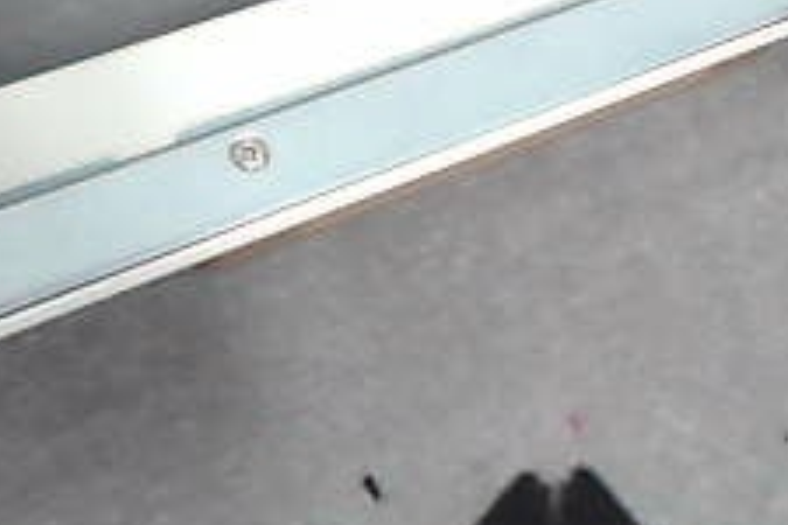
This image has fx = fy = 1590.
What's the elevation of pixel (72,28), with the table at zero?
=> 0.0 centimetres
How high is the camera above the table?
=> 30.5 centimetres
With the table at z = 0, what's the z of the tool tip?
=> 18.6 centimetres
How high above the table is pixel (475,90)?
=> 4.2 centimetres
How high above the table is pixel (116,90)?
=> 4.0 centimetres
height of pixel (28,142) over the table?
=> 4.0 centimetres
